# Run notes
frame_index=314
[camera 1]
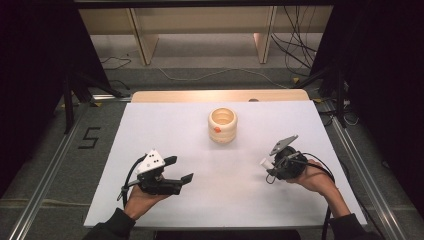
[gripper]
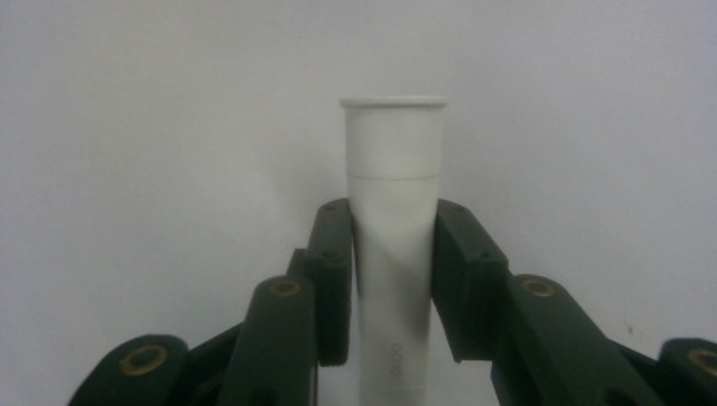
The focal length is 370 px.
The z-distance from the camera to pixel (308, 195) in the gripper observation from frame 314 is 15.7 cm.
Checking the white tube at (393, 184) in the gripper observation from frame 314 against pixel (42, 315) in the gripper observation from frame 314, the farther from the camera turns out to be pixel (42, 315) in the gripper observation from frame 314.
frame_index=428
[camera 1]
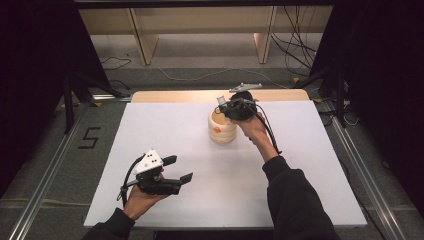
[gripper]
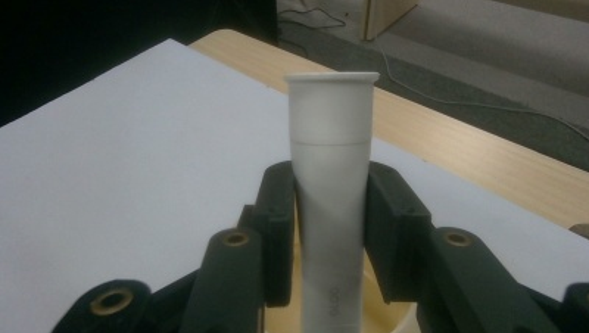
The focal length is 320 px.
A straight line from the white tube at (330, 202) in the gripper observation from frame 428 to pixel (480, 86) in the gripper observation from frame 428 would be 173.7 cm long.
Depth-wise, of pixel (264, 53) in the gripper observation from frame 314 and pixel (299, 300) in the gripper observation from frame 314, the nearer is pixel (299, 300) in the gripper observation from frame 314.
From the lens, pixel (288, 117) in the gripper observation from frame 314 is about 16.2 cm away.
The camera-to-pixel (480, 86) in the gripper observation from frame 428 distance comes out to 151.8 cm.
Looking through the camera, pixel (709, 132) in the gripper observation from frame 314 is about 17.6 cm away.
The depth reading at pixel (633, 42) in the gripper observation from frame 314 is 18.2 cm.
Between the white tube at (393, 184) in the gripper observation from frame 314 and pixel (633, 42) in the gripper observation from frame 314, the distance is 18.6 cm.
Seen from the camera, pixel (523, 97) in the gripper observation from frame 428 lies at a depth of 145.1 cm.
